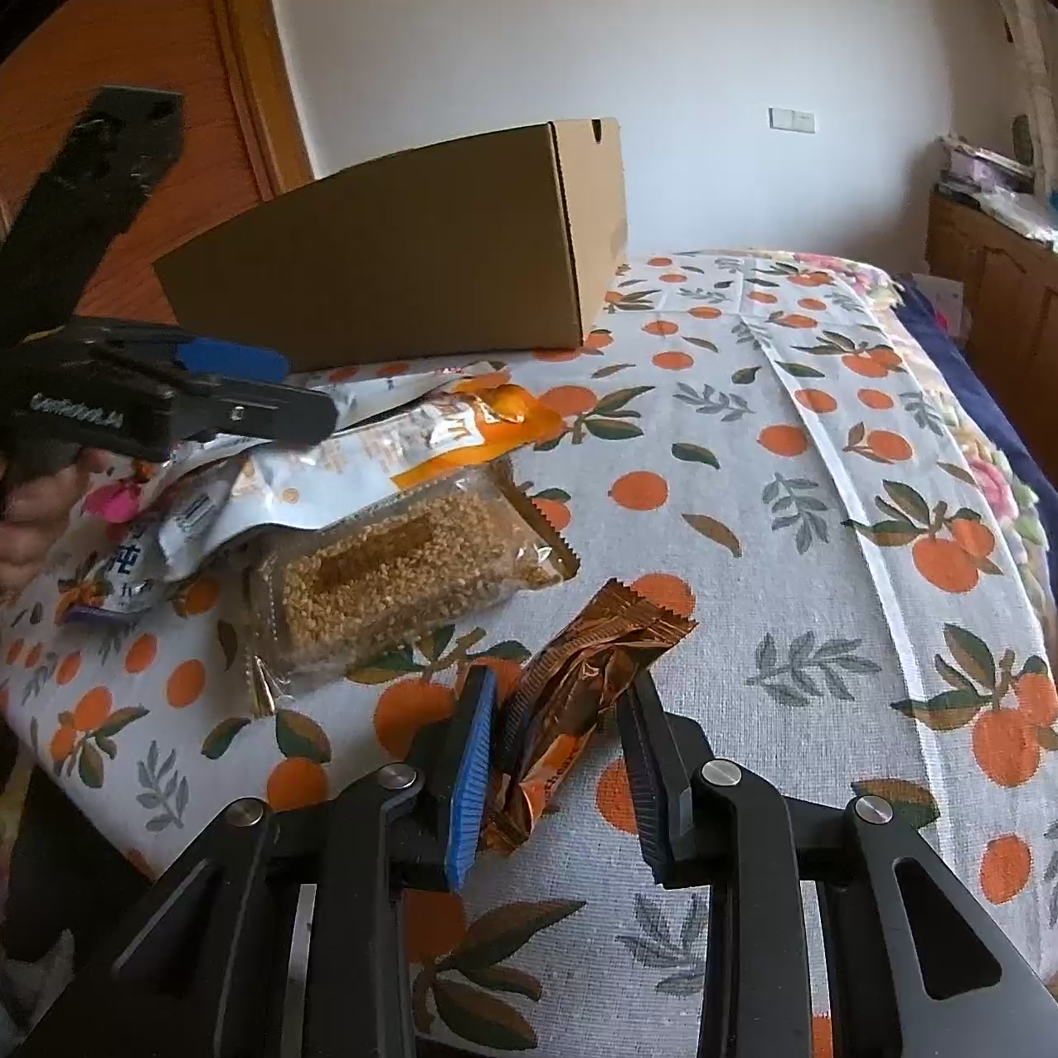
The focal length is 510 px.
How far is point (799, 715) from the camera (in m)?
0.114
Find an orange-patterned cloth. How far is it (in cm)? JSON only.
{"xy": [750, 458], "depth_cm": 18.1}
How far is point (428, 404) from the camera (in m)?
0.182
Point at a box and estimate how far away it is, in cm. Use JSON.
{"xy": [483, 241], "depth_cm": 21.4}
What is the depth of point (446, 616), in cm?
13.7
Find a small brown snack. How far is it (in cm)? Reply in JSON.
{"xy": [575, 679], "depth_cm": 10.1}
